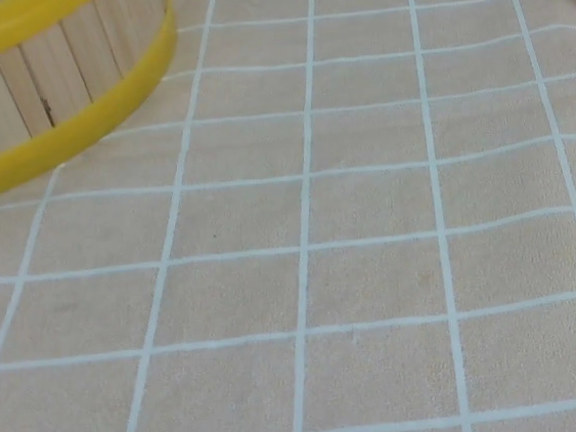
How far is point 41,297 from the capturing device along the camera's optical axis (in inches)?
12.98

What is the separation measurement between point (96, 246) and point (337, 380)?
11.1 cm

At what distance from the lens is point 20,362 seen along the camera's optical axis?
309mm

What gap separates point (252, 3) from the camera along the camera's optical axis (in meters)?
0.463

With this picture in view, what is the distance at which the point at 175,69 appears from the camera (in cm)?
42.9

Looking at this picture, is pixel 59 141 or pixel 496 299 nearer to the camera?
pixel 496 299

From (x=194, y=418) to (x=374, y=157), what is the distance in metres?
0.129

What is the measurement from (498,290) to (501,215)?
36 mm

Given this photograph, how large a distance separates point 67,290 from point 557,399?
0.555 ft

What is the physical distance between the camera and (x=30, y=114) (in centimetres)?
37.2

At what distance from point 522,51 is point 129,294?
0.640 feet

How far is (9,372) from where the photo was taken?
30.6 cm

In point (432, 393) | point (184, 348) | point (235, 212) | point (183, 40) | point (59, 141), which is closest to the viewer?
point (432, 393)

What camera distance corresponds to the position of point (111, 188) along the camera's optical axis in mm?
369

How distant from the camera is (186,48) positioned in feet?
1.447

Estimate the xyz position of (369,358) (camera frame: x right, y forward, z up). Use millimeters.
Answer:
(25, 282, -44)

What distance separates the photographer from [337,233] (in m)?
0.328

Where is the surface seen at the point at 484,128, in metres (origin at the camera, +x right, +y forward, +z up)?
(0.077, 0.359, 0.035)

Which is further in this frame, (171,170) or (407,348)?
(171,170)

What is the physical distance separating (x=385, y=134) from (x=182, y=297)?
0.348ft

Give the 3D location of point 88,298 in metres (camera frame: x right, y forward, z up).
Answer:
(-0.066, 0.326, -0.028)

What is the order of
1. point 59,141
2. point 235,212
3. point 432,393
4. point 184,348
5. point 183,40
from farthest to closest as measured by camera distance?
point 183,40 > point 59,141 > point 235,212 > point 184,348 > point 432,393

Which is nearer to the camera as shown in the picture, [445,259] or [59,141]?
[445,259]
